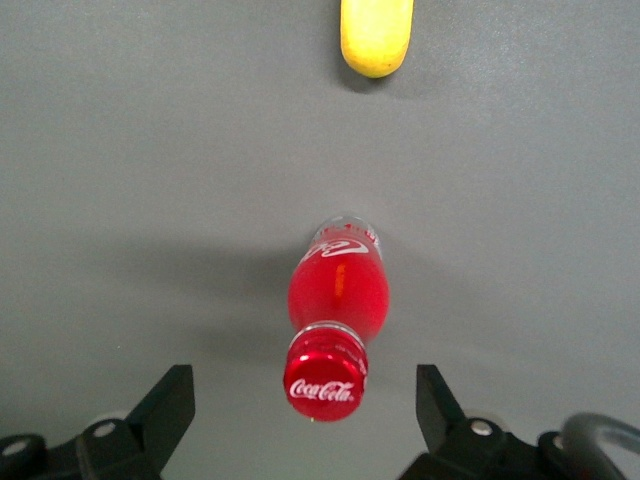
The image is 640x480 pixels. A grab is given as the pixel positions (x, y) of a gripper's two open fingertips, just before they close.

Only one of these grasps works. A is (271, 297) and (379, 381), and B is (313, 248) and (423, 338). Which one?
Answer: A

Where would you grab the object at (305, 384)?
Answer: [[264, 332], [394, 346]]

